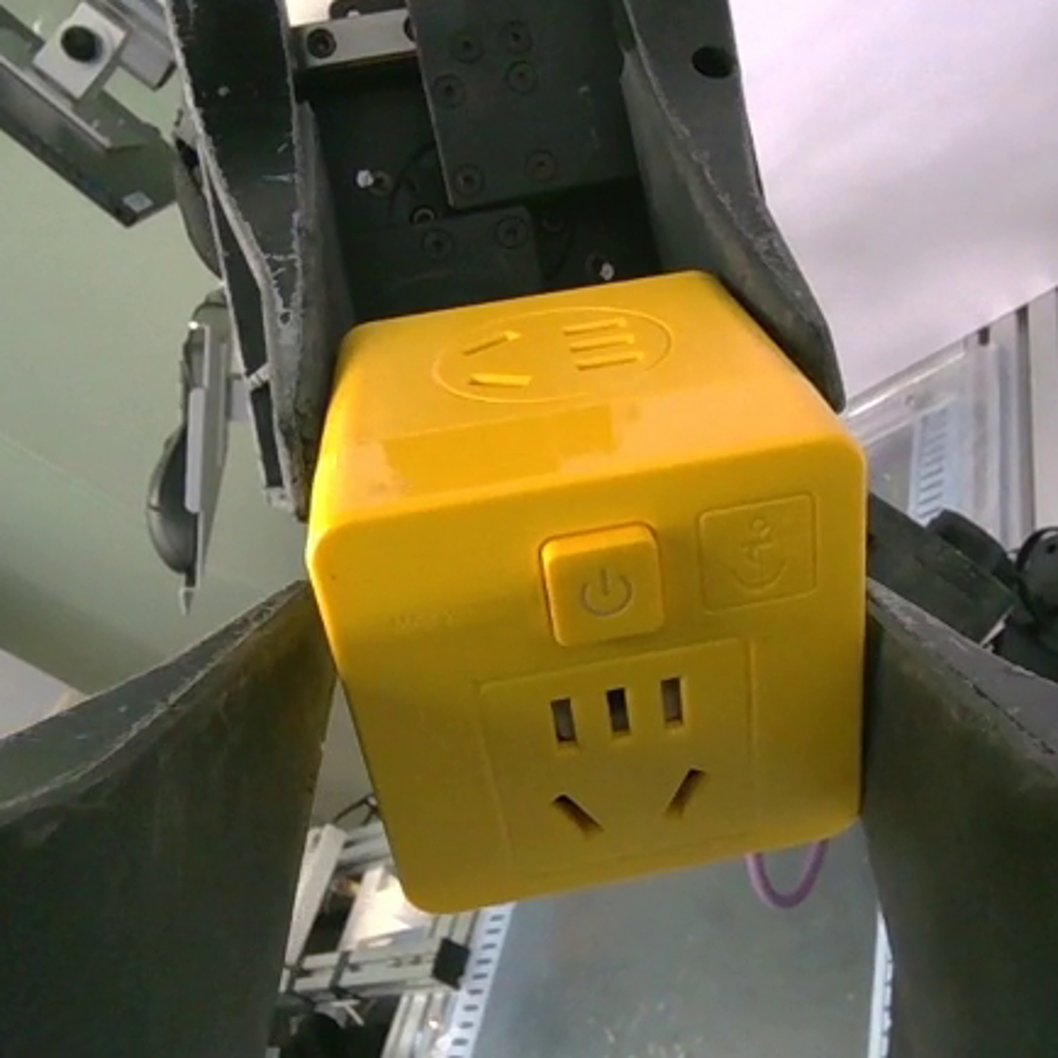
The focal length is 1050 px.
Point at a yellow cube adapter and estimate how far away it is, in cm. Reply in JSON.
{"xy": [586, 496], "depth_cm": 10.3}
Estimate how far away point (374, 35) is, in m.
0.212
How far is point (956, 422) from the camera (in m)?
0.692
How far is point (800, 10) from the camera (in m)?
0.602
